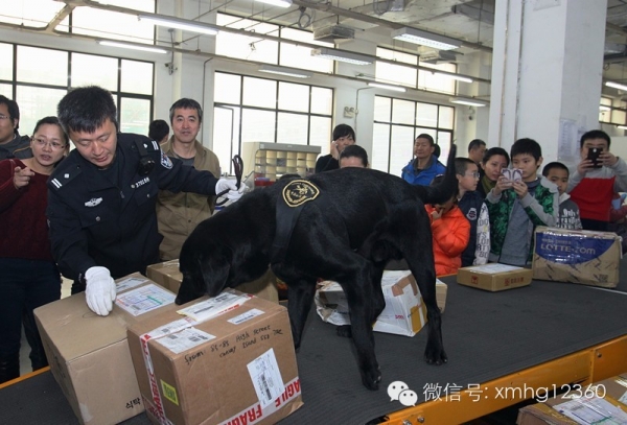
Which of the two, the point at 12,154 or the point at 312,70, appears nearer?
the point at 12,154

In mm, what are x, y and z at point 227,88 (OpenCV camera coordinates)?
(-2167, -3126, 12594)

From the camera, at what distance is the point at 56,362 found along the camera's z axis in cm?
141

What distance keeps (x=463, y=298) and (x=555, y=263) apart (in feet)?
2.63

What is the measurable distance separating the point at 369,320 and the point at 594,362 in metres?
1.01

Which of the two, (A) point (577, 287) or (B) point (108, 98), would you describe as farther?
(A) point (577, 287)

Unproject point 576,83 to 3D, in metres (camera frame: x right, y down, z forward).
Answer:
(2.48, -1.22, 4.73)

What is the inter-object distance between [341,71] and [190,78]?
14.8 ft

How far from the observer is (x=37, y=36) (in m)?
10.0

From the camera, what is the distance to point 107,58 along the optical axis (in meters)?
10.9

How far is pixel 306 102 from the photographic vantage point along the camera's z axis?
14.0 metres

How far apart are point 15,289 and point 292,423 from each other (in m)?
1.43

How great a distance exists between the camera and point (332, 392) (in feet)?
4.93

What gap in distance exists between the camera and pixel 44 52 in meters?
10.2

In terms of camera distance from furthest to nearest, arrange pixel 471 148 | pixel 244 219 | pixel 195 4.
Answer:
1. pixel 195 4
2. pixel 471 148
3. pixel 244 219

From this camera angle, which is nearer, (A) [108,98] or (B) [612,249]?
(A) [108,98]

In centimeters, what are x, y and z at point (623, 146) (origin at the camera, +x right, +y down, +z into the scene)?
(680, -145, 1100)

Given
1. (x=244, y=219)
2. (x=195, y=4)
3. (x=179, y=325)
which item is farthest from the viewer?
(x=195, y=4)

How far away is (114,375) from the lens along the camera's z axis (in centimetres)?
136

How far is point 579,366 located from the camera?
73.7 inches

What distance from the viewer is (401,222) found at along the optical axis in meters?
1.81

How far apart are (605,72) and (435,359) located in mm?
18200

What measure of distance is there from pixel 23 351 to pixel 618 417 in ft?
11.8
